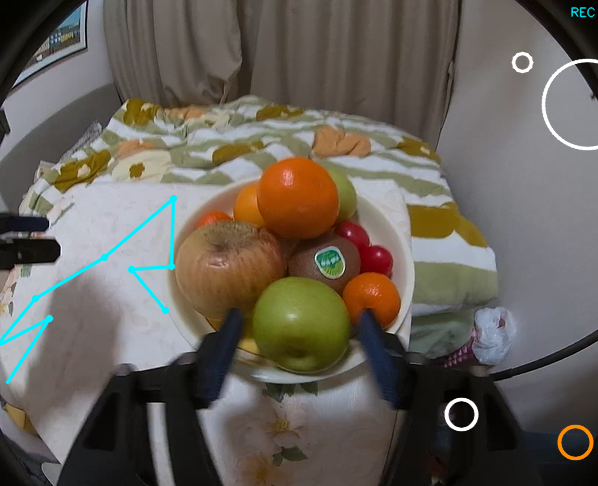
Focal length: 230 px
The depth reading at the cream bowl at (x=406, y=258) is 17 cm.
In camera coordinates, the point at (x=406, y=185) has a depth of 60 cm.
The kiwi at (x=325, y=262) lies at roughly 15 cm from the camera.
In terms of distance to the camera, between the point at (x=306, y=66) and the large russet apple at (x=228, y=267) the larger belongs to the point at (x=306, y=66).
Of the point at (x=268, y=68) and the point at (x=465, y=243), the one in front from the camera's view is the point at (x=465, y=243).
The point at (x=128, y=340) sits 15 cm from the camera.
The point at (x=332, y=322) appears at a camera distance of 10 cm.
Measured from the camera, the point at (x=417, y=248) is 37 cm away.
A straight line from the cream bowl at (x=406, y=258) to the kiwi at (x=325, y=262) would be 7 cm long.
